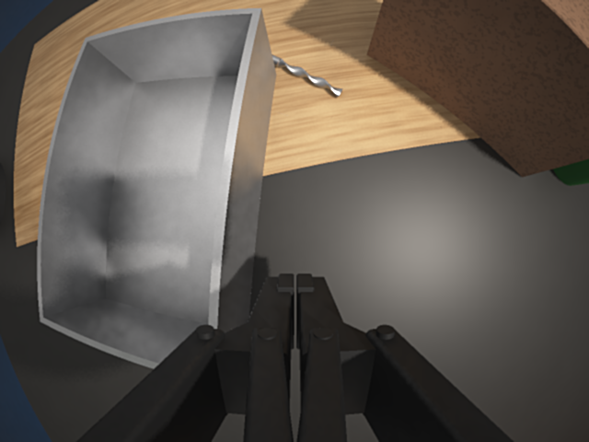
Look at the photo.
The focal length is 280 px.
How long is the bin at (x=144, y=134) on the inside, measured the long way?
160 mm.

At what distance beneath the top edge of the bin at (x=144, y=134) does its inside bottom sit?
61 mm.

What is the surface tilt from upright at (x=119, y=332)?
0°.

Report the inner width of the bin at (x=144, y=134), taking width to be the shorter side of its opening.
104 mm.

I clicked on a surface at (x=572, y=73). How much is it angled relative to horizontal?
90°.

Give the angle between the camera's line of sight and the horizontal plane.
86°.

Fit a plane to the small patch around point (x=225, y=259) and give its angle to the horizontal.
88°.

